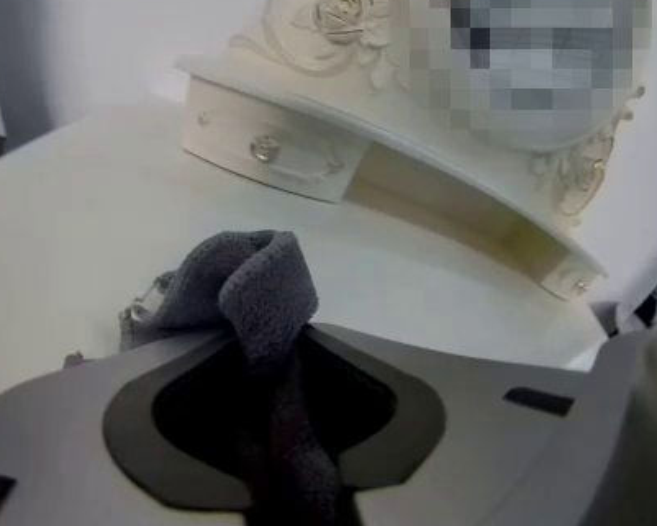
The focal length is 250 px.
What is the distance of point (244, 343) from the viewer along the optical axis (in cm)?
8.9

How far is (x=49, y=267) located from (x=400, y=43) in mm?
380

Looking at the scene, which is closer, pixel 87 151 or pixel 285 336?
pixel 285 336

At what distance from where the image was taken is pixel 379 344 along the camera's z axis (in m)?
0.085

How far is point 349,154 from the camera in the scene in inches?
8.26

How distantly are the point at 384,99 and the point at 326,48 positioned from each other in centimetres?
9.4

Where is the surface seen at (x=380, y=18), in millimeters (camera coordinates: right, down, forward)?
(77, -265, 200)

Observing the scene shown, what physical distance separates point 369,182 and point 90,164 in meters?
0.327

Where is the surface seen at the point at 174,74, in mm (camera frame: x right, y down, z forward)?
(-206, -260, 234)

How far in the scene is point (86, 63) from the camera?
0.589 feet

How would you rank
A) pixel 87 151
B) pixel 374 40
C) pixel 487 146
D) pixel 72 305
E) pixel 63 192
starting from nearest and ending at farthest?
pixel 72 305, pixel 63 192, pixel 87 151, pixel 374 40, pixel 487 146

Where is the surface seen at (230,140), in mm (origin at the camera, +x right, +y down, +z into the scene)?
(-81, -104, 181)

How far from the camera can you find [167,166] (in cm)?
17.1

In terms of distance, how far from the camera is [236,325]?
0.086 meters

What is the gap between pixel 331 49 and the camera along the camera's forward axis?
220 mm

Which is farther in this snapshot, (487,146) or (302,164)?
(487,146)

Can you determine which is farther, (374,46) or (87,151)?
(374,46)

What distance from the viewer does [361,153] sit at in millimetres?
212

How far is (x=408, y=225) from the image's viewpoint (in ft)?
0.992

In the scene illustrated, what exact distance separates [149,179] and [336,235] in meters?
0.164

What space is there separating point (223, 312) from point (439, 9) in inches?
14.03

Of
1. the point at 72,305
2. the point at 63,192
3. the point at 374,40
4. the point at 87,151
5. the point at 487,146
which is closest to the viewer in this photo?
the point at 72,305

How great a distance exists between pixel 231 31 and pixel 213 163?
0.637 feet
